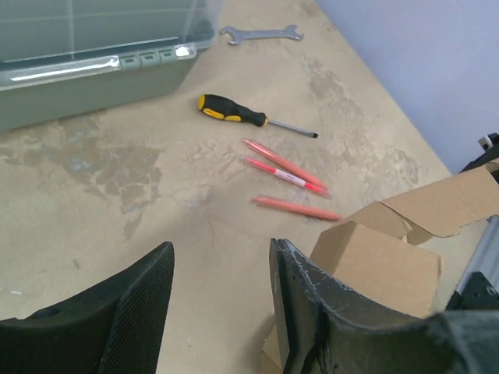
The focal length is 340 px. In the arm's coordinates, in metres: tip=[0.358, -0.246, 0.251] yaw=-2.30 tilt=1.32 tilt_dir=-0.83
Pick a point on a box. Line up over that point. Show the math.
Box: at (366, 252)
Going straight down, the gripper lands at: (147, 306)
Gap right in the image ≈ 0.072 m
Gap up in the image ≈ 0.002 m
Image right, in the arm's axes = (cos(yaw), sin(yaw)) = (cos(-2.30), sin(-2.30)) = (-0.666, -0.746)
Image up, in the arm's axes = (-sin(yaw), cos(yaw)) = (0.746, -0.666)
Move = gap right × image right + gap up × image up = 0.072 × (-0.666, -0.746) + 0.002 × (0.746, -0.666) = (-0.046, -0.055) m
Goal = tip + move = (0.358, -0.246) + (-0.046, -0.055) = (0.312, -0.301) m
Length of the move = √((-0.046)² + (-0.055)²) = 0.072 m
Lined up before moving (within 0.02 m)? 0.072 ≥ 0.02, so no
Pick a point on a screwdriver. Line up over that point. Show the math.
Screwdriver: at (217, 107)
Going straight down, the gripper lands at: (147, 306)
Gap right in the image ≈ 0.054 m
Gap up in the image ≈ 0.251 m
Image right, in the arm's axes = (cos(yaw), sin(yaw)) = (cos(-2.30), sin(-2.30)) = (-0.666, -0.746)
Image up, in the arm's axes = (-sin(yaw), cos(yaw)) = (0.746, -0.666)
Move = gap right × image right + gap up × image up = 0.054 × (-0.666, -0.746) + 0.251 × (0.746, -0.666) = (0.151, -0.207) m
Goal = tip + move = (0.358, -0.246) + (0.151, -0.207) = (0.509, -0.453) m
Length of the move = √(0.151² + (-0.207)²) = 0.256 m
Lined up before moving (within 0.02 m)? 0.256 ≥ 0.02, so no
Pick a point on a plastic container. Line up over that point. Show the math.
Plastic container: at (6, 56)
Going straight down, the gripper lands at: (147, 306)
Gap right in the image ≈ -0.145 m
Gap up in the image ≈ 0.158 m
Image right, in the arm's axes = (cos(yaw), sin(yaw)) = (cos(-2.30), sin(-2.30)) = (-0.666, -0.746)
Image up, in the arm's axes = (-sin(yaw), cos(yaw)) = (0.746, -0.666)
Move = gap right × image right + gap up × image up = -0.145 × (-0.666, -0.746) + 0.158 × (0.746, -0.666) = (0.214, 0.003) m
Goal = tip + move = (0.358, -0.246) + (0.214, 0.003) = (0.572, -0.243) m
Length of the move = √(0.214² + 0.003²) = 0.214 m
Lined up before moving (within 0.02 m)? 0.214 ≥ 0.02, so no
